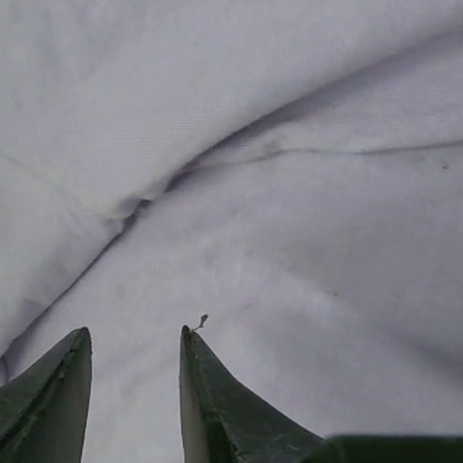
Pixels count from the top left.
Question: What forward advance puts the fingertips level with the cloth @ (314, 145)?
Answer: 0.046 m

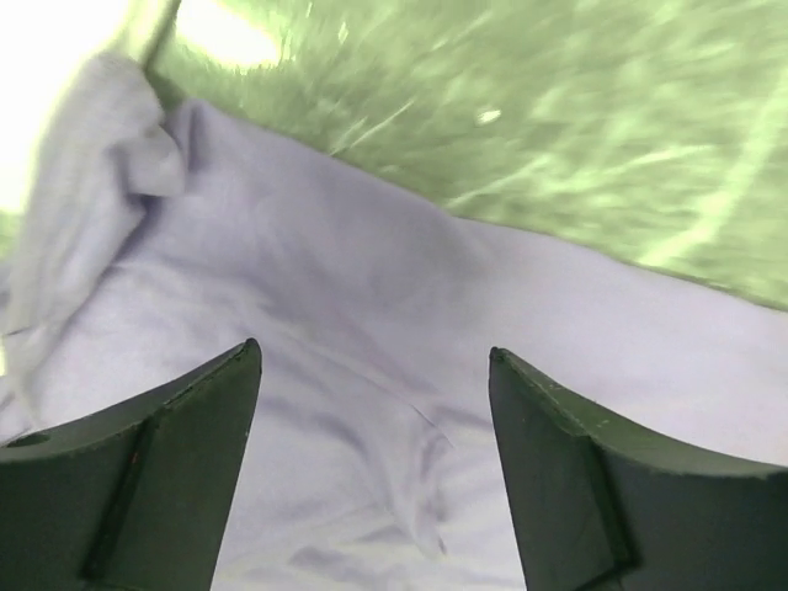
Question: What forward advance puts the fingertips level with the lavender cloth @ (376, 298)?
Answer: 0.064 m

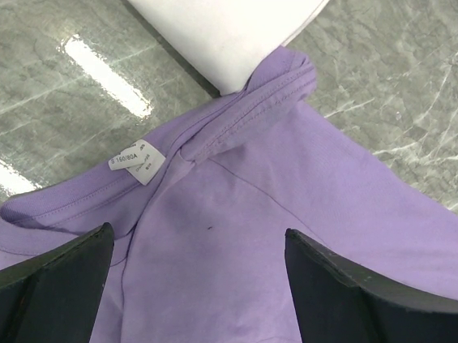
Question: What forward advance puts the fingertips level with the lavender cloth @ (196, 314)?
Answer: 0.011 m

